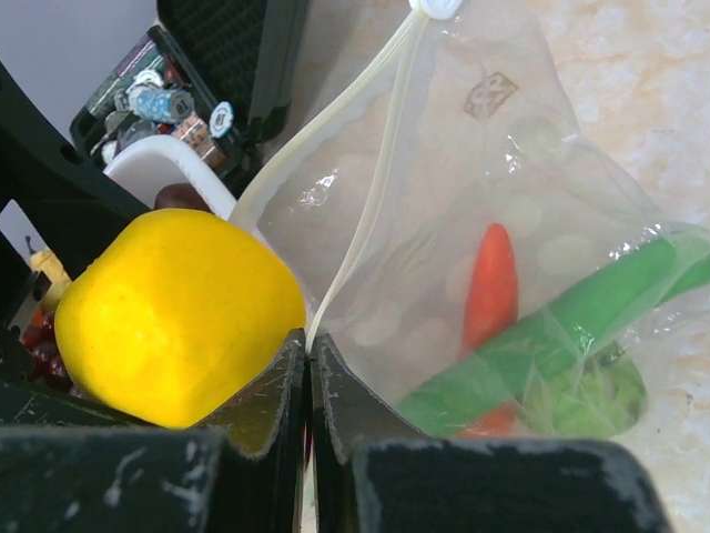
Of the two, point (79, 240) and point (679, 238), the farther is point (679, 238).
In camera coordinates, point (628, 51) has a depth of 399 mm.
Point (2, 368) has a depth from the camera of 161 mm.
Measured from the camera, point (150, 163) is 425 mm away.
Point (265, 303) appears at a camera distance of 146 mm.
Point (369, 43) appears at a camera distance of 530 mm.
The 3D distance between point (265, 303) and point (79, 240) comes to 90 mm.
